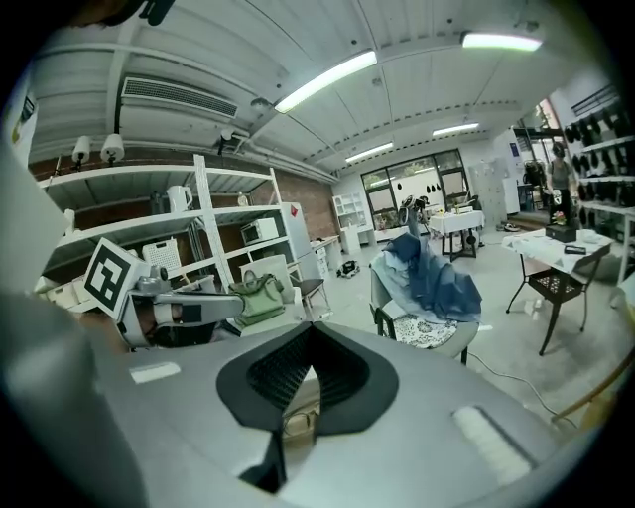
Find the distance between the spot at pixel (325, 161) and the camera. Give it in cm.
379.7 cm.
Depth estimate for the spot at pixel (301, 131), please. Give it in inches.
91.7 in.
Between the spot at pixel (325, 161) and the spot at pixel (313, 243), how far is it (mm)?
2556 mm.
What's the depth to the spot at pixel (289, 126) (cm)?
211.1 cm.
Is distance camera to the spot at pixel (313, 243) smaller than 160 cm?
No.
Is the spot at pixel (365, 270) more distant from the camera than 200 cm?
Yes.
